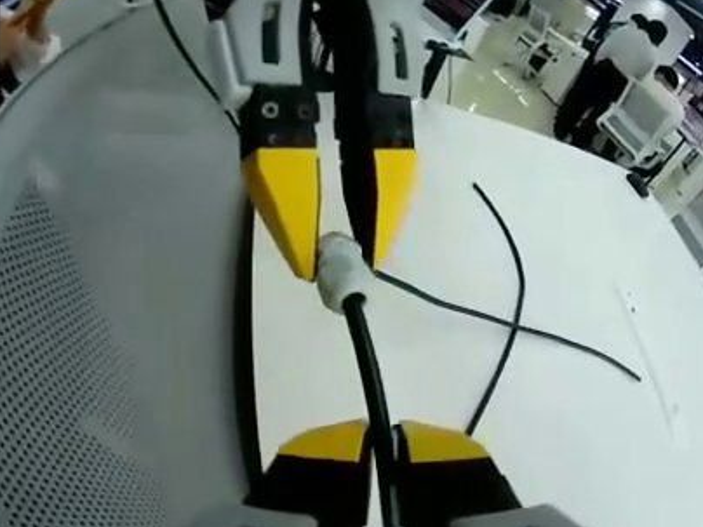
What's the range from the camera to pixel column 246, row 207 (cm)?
That's 39.4 centimeters.

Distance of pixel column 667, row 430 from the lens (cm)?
About 35.3 centimeters from the camera.

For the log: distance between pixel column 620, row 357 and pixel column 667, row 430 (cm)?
approx 15.5 centimeters

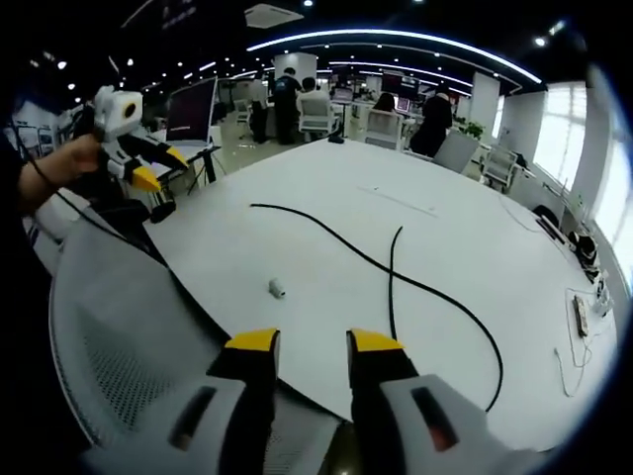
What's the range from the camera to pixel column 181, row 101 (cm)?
That's 54.3 centimeters.

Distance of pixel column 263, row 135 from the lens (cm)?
About 393.1 centimeters from the camera.

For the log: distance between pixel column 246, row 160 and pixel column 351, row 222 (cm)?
approx 305.9 centimeters

